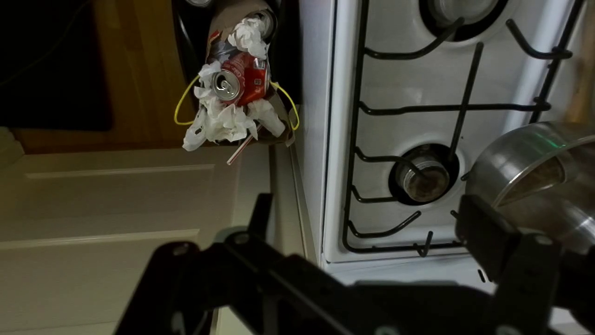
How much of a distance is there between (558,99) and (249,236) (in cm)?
44.8

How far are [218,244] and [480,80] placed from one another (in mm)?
393

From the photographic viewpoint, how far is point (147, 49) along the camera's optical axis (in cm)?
120.8

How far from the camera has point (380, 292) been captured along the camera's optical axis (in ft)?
0.306

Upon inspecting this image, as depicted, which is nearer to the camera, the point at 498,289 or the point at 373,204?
the point at 498,289

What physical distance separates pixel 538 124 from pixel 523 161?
0.211 ft

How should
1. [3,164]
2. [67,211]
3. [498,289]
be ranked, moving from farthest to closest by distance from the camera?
[3,164] → [67,211] → [498,289]

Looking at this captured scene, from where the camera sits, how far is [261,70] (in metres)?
0.577

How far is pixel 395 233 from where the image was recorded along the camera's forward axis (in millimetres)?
509

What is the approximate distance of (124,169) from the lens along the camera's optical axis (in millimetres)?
1276

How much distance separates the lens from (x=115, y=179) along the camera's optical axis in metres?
1.214

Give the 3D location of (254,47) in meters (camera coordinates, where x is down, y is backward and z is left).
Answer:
(-0.201, -0.563, 0.076)

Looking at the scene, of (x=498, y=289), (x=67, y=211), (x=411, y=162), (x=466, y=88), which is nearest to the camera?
(x=498, y=289)

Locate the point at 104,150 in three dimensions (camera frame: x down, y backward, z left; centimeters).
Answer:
(-7.9, -140.4, 80.6)

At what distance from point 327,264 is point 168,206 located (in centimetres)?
71.6

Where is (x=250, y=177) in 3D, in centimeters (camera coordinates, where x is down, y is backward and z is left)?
(2.2, -94.2, 13.9)

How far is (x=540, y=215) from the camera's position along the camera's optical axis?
0.418 meters

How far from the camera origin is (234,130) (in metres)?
0.643

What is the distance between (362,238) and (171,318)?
1.451ft

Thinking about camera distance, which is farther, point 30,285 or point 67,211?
point 67,211

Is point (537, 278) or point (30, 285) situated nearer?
point (537, 278)

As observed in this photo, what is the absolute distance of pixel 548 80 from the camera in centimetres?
39.9

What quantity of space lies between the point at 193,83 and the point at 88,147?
1045 millimetres
